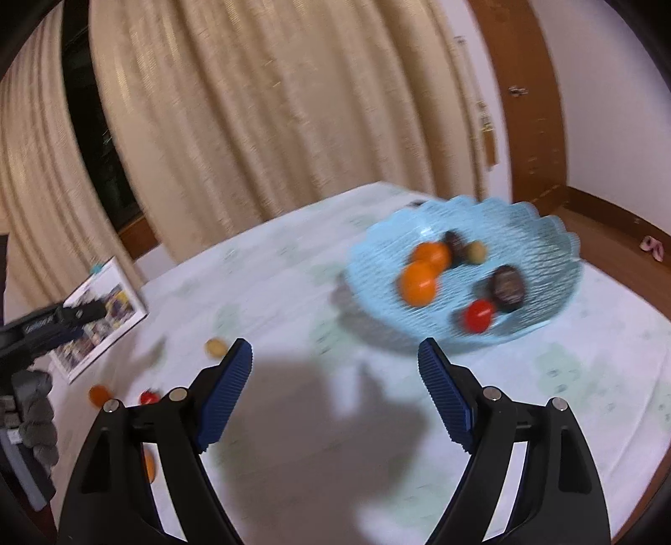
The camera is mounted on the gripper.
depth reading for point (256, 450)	16 cm.
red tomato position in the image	(477, 315)
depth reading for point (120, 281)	39 cm.
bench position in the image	Not in the image.
